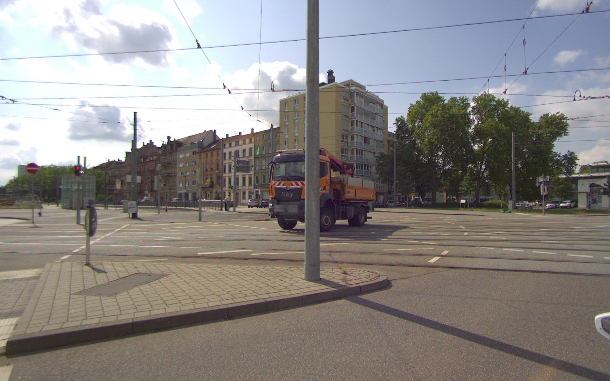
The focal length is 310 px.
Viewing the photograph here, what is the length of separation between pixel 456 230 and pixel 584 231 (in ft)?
17.5

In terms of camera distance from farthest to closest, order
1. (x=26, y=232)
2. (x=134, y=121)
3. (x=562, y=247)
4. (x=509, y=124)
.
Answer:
(x=509, y=124) → (x=134, y=121) → (x=26, y=232) → (x=562, y=247)

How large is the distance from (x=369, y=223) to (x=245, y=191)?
206 feet

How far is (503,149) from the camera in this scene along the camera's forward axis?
169 ft

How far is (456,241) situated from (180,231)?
405 inches

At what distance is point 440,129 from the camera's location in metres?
48.9

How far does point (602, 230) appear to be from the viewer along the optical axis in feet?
44.9

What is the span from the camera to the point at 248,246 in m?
8.89

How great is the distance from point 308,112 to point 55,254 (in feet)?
24.1

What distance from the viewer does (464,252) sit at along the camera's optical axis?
26.6 ft

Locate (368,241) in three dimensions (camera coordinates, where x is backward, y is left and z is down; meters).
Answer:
(-9.82, -1.91, 1.48)

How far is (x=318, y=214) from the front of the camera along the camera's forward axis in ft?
16.8

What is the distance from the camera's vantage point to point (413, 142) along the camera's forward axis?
61.4 m

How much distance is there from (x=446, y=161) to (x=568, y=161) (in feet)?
63.9

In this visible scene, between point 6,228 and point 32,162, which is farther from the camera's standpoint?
point 32,162

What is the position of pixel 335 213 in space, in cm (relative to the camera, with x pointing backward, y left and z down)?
(-1438, -127, 92)

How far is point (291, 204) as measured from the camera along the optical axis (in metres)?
13.7

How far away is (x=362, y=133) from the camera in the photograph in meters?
63.7

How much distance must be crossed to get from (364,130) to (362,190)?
49.2 m

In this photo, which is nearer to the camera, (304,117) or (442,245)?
(304,117)

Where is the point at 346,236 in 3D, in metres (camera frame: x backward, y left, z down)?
(-11.27, -1.40, 1.51)

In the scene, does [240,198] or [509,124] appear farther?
[240,198]

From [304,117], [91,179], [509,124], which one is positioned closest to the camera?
[304,117]
